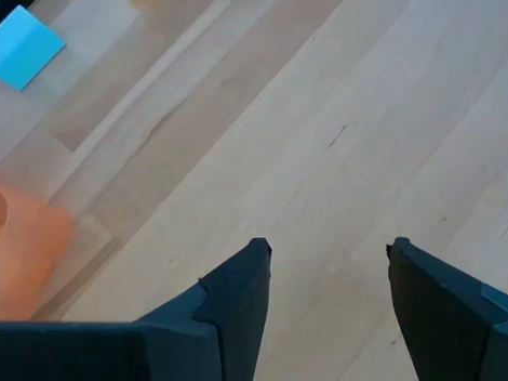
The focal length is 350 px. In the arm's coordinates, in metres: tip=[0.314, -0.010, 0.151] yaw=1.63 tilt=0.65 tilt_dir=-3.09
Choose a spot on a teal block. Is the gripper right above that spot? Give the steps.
Teal block: pixel (16, 48)
Going straight down, the gripper lands at: (308, 288)
Offset right in the picture ≈ -0.244 m
Offset up in the picture ≈ 0.195 m
Picture right, in the arm's axes = (cos(yaw), sin(yaw)) = (cos(1.63), sin(1.63)) = (-0.059, 0.998)
Picture up, in the arm's axes = (-sin(yaw), cos(yaw)) = (-0.998, -0.059)
Move = offset right × picture right + offset up × picture up = -0.244 × (-0.059, 0.998) + 0.195 × (-0.998, -0.059) = (-0.180, -0.255) m
Goal = tip + move = (0.314, -0.010) + (-0.180, -0.255) = (0.134, -0.265) m
Distance to move = √((-0.180)² + (-0.255)²) = 0.312 m
Lined up (within 0.02 m)? 0.312 ≥ 0.02, so no
